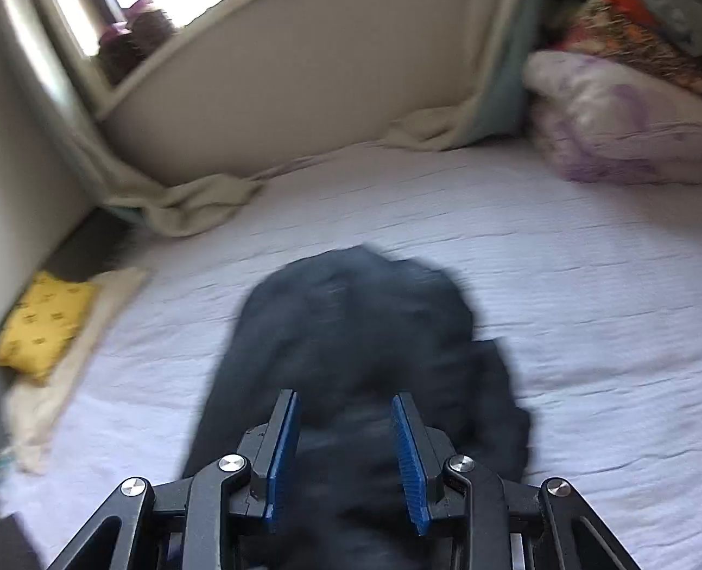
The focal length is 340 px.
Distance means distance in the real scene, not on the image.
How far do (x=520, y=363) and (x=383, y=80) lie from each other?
73.7 cm

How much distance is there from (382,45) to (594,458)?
0.857 metres

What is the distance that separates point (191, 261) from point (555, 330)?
73.9cm

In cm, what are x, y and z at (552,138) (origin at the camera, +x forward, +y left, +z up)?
(43.5, -32.3, 24.4)

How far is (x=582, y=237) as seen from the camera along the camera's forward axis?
1.140ft

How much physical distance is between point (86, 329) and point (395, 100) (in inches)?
39.99

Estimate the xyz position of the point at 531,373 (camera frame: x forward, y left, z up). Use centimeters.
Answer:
(26.3, -16.2, -7.5)

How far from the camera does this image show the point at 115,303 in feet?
2.441

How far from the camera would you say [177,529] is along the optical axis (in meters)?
0.058

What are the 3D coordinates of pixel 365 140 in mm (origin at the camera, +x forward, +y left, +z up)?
(849, -41, 389)

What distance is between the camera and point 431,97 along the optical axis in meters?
0.735

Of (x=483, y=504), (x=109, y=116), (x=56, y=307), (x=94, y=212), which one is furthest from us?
(x=94, y=212)

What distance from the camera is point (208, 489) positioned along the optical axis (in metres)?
0.062

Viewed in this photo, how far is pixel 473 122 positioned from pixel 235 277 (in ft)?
1.765

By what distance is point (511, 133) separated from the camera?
58.0 cm

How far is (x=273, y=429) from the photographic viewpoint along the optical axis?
90mm

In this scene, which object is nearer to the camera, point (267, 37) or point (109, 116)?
point (267, 37)

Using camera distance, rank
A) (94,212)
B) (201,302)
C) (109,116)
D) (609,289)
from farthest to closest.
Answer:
(94,212)
(109,116)
(201,302)
(609,289)

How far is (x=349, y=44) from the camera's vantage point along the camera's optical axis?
66.4 centimetres

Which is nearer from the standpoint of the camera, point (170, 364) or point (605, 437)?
point (605, 437)

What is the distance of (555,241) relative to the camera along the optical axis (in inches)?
14.22

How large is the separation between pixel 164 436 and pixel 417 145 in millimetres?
729

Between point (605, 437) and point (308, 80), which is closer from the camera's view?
point (605, 437)
